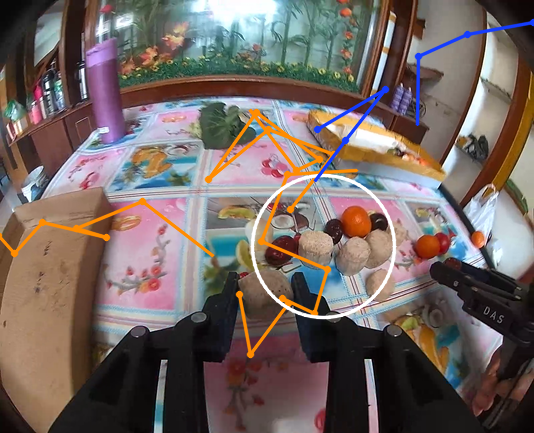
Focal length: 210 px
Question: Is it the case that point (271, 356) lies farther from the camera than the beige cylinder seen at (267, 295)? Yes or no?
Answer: yes

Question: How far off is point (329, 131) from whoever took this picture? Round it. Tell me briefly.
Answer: About 12 inches.

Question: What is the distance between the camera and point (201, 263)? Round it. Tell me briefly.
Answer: Somewhere near 7 inches.

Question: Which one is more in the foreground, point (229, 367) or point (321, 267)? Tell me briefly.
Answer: Closer: point (229, 367)

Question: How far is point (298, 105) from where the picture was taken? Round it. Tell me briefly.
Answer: Maybe 18 inches.

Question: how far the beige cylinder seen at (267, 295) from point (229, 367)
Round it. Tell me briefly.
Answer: Estimated: 3 inches.

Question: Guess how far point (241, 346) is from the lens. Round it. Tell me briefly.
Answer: I'd estimate 5 inches.

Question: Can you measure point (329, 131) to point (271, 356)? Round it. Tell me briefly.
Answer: It comes to 12 inches.

